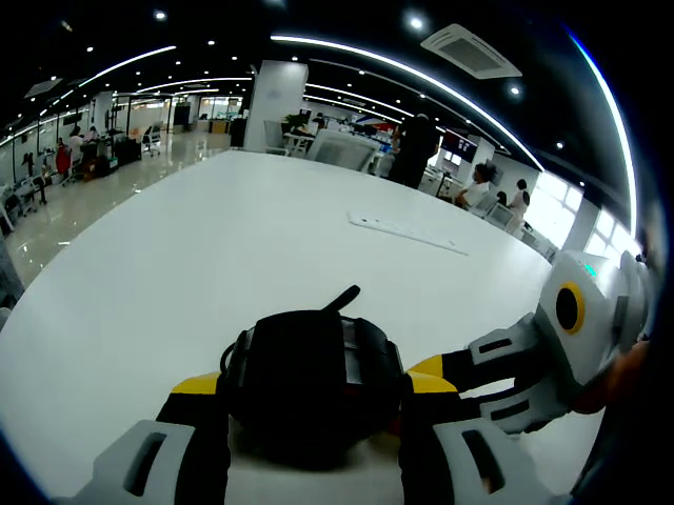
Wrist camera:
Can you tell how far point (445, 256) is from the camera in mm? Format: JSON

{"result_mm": 390}

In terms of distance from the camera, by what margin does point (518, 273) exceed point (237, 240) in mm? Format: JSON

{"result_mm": 220}

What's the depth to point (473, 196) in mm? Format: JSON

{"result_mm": 2586}

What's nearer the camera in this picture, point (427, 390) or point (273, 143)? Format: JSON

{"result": "point (427, 390)"}

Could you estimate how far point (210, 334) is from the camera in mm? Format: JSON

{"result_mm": 154}

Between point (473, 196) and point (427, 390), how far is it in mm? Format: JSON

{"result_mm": 3419}

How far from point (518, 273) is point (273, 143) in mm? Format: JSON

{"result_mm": 3868}

